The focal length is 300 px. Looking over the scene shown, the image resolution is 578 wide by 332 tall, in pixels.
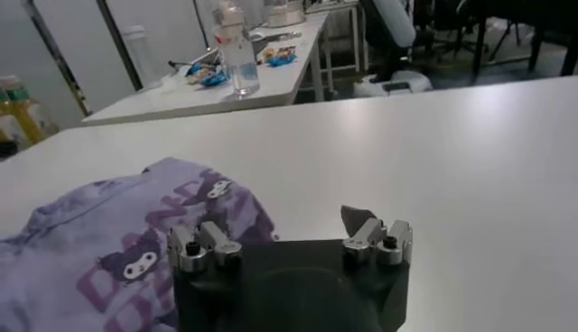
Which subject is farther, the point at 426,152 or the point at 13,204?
the point at 13,204

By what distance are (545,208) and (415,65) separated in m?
3.496

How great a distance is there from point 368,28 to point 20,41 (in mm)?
2608

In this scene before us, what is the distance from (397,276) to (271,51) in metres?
1.044

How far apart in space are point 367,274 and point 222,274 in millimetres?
73

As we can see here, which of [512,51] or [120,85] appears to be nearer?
[120,85]

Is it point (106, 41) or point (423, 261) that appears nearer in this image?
point (423, 261)

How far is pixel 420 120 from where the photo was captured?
452 millimetres

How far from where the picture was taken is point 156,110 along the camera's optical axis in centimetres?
75.8

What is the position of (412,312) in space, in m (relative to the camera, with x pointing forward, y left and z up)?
(0.208, -0.084, -0.100)

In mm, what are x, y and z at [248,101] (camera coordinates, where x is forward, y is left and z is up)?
(698, 101, 158)

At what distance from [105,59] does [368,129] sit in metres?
1.960

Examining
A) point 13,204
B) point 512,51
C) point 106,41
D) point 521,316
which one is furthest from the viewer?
point 512,51

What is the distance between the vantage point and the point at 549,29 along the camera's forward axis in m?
1.776

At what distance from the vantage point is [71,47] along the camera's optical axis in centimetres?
161.5

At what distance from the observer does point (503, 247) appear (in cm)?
23.9

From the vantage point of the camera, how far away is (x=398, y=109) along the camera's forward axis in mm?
501

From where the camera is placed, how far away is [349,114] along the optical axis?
0.517 m

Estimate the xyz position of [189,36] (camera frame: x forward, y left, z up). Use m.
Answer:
(2.708, 0.936, 1.208)

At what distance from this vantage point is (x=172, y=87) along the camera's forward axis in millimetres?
953

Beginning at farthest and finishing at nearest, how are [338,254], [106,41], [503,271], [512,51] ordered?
1. [512,51]
2. [106,41]
3. [503,271]
4. [338,254]

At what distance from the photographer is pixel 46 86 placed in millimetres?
928

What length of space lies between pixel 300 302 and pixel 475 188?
0.259 meters
